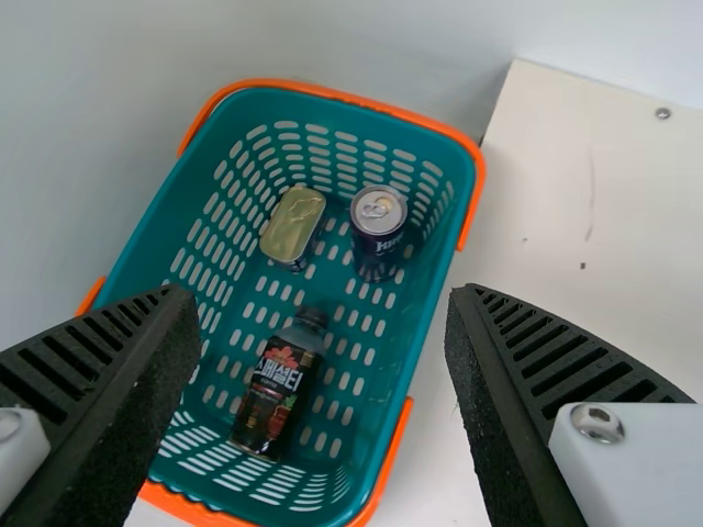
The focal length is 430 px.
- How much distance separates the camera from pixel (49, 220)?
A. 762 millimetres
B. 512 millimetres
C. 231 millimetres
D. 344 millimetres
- B
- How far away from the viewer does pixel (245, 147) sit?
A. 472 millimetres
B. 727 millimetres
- A
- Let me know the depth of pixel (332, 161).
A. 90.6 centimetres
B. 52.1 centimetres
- B
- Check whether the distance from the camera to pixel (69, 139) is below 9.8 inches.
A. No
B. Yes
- A
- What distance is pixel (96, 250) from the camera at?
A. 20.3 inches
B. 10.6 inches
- A
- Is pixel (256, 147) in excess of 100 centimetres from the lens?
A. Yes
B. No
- B
